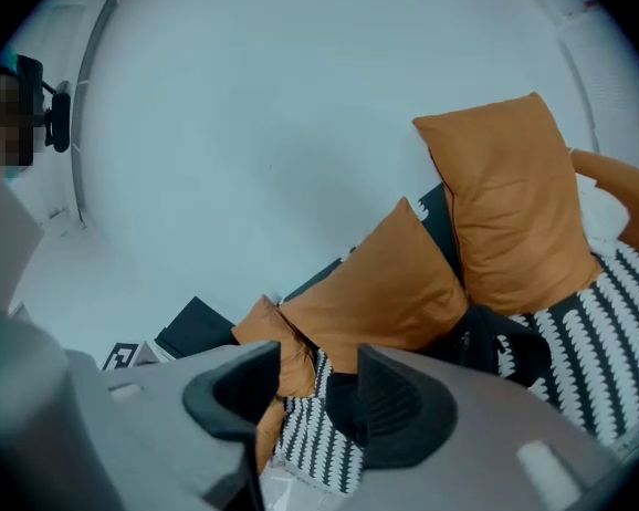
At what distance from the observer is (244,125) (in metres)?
0.41

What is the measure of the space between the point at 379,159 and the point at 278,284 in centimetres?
63.8

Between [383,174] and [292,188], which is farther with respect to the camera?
[292,188]

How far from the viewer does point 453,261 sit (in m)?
0.38

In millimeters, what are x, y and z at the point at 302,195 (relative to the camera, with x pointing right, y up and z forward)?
(-54, 192, 514)

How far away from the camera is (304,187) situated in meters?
0.50

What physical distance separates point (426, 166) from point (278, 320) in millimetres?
787

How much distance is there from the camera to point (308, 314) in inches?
19.99

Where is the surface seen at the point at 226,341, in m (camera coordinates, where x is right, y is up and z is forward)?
(-0.629, -0.575, 0.959)

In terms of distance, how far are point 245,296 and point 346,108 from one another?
925 mm

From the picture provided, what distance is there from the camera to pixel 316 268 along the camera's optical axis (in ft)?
2.17

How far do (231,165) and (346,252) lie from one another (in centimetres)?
50.4

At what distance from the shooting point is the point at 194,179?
0.53m

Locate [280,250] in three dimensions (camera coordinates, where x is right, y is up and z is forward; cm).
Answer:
(-15.5, 2.0, 64.7)

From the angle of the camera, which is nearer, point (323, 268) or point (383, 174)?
point (383, 174)

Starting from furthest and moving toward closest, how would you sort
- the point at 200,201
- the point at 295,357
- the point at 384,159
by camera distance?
the point at 295,357 → the point at 200,201 → the point at 384,159

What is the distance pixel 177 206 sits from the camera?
613 mm

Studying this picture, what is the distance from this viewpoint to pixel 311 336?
54.0cm

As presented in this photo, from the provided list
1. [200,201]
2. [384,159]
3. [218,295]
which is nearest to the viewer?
[384,159]

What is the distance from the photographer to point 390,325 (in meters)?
0.39

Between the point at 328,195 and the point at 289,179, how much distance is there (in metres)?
0.13

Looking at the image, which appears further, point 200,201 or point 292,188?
point 200,201

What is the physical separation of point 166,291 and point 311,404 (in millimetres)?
1403
